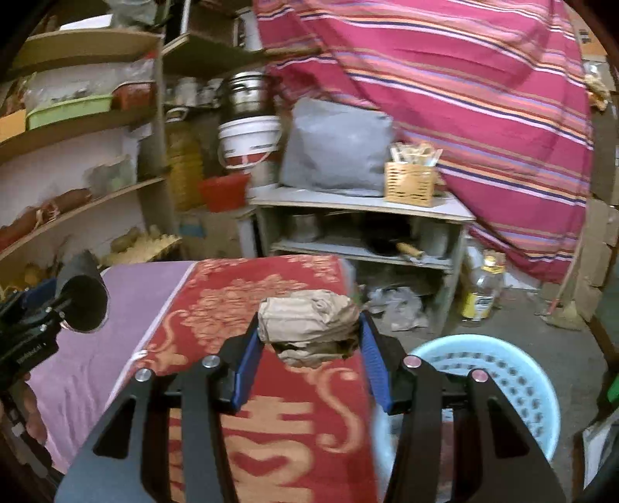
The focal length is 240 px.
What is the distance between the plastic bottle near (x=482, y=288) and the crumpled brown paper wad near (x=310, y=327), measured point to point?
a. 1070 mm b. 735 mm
a
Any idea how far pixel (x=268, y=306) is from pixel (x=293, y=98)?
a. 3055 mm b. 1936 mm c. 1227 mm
c
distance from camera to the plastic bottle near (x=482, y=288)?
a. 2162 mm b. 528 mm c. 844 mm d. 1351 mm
c
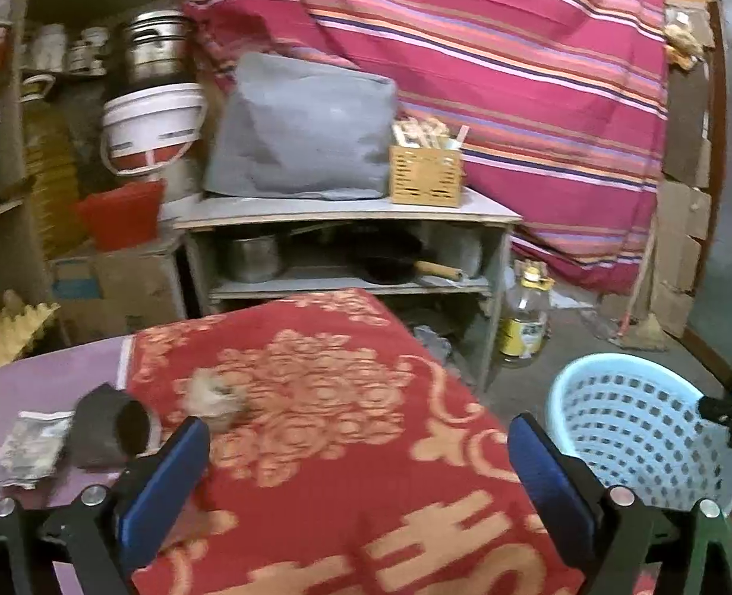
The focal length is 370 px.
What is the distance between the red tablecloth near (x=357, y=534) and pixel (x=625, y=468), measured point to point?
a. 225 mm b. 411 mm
b
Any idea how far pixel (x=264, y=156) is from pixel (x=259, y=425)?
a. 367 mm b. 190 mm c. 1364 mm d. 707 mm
d
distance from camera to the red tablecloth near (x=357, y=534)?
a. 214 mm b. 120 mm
a
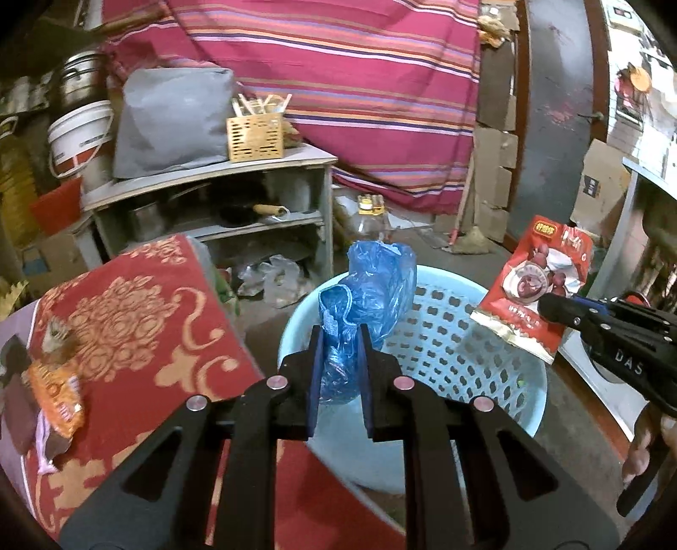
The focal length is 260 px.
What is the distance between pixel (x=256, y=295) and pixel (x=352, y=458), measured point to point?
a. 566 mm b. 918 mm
b
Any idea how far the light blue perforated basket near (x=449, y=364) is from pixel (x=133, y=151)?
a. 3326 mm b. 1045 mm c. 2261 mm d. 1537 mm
b
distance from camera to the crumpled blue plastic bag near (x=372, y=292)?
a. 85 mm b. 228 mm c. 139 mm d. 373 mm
c
